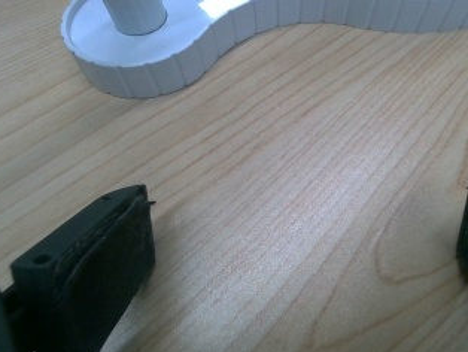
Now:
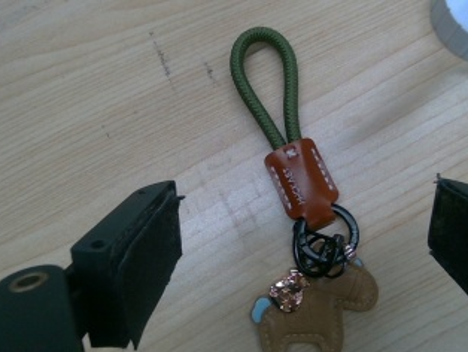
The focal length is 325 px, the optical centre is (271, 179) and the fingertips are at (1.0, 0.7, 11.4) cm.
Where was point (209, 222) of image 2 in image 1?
out of view
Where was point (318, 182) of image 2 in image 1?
out of view
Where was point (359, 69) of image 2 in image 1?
out of view
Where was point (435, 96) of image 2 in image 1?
[71, 145]
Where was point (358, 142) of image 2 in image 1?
out of view
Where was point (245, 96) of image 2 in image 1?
out of view
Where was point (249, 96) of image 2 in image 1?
out of view
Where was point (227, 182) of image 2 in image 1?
out of view
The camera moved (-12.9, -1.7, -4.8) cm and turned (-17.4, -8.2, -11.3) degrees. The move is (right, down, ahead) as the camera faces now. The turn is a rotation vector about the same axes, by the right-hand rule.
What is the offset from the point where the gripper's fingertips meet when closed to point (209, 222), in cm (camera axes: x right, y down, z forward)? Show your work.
Same point in image 1: out of view, so can't triangulate
Depth: about 15.8 cm
Right of the camera = (x - centre x) * depth / focal length = (209 - 271) * 15.8 / 325 = -3.0 cm
Down from the camera = (y - centre y) * depth / focal length = (222 - 179) * 15.8 / 325 = 2.1 cm
From the fingertips = (right, down, depth) - fingertips = (-3.0, 2.1, 15.8) - (1.0, 0.7, 11.4) = (-4.0, 1.4, 4.4) cm
If I closed now, would that point be between the fingertips? no
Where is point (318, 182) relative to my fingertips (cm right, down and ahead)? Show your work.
Same point in image 1: out of view, so can't triangulate
Depth: about 14.7 cm
Right of the camera = (x - centre x) * depth / focal length = (318 - 271) * 14.7 / 325 = 2.1 cm
Down from the camera = (y - centre y) * depth / focal length = (182 - 179) * 14.7 / 325 = 0.1 cm
From the fingertips = (right, down, depth) - fingertips = (2.1, 0.1, 14.7) - (1.0, 0.7, 11.4) = (1.1, -0.6, 3.3) cm
If I closed now, would that point be between the fingertips? no
